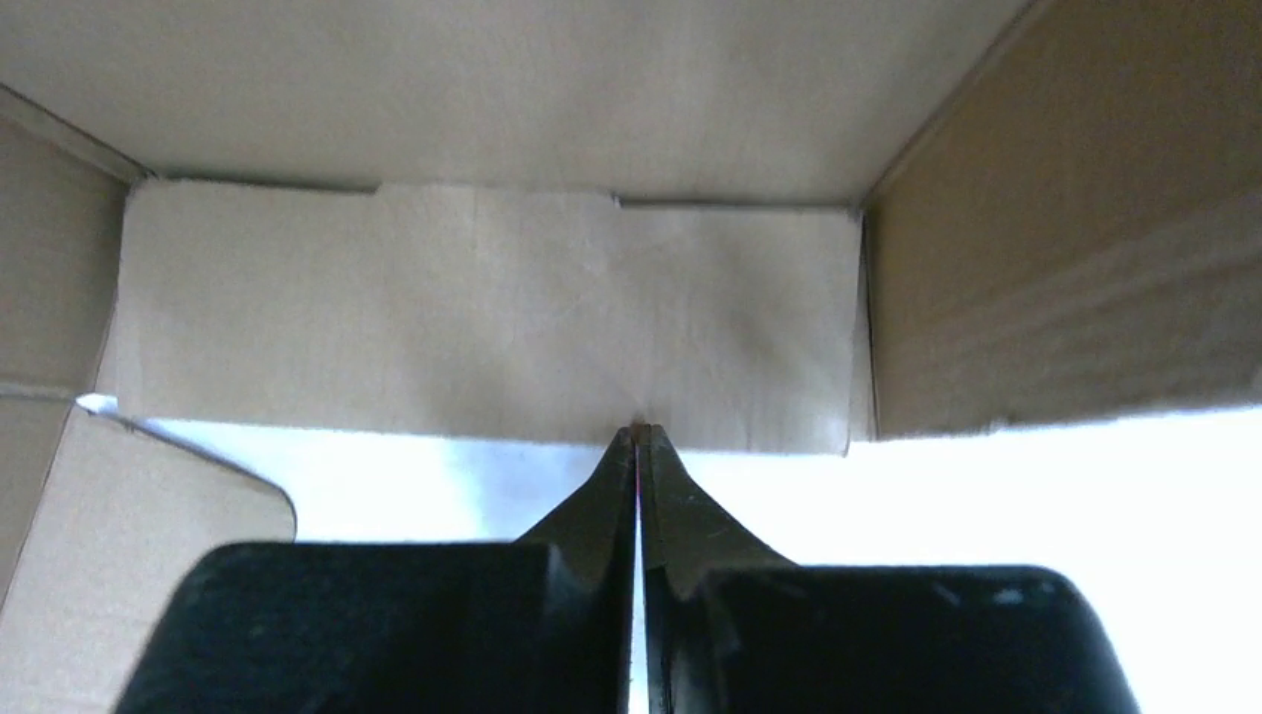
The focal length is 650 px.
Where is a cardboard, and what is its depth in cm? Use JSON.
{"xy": [457, 311], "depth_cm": 15.5}
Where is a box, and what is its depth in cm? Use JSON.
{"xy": [1032, 134], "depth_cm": 9.2}
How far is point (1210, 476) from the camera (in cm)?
15.8
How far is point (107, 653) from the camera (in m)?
0.152
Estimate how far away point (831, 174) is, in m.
0.136
